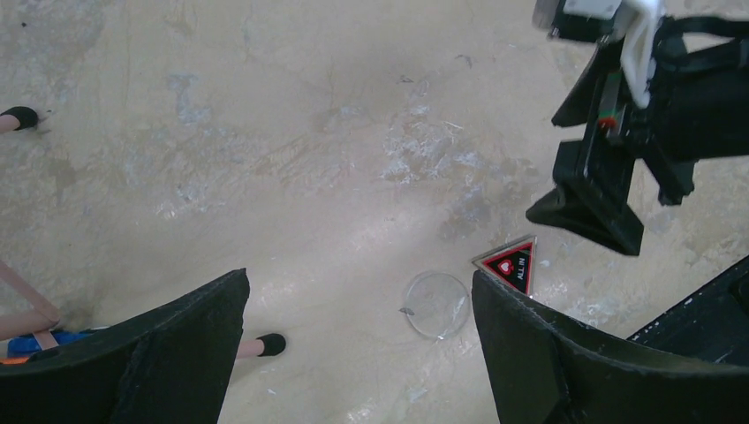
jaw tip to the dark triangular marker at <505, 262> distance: 26 cm
